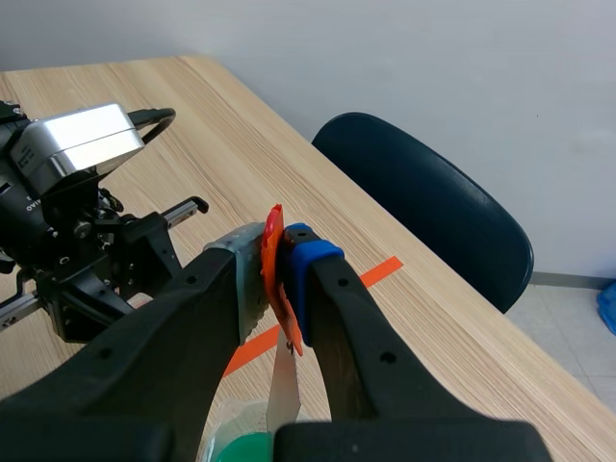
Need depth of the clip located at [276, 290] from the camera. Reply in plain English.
Along the camera's viewing axis, the clip located at [276, 290] is 4.7 inches out.
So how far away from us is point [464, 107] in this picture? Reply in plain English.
From the lens, point [464, 107] is about 38.4 inches away.
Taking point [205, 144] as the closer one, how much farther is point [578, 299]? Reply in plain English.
Along the optical axis, point [578, 299] is offset behind point [205, 144] by 39.0 inches.
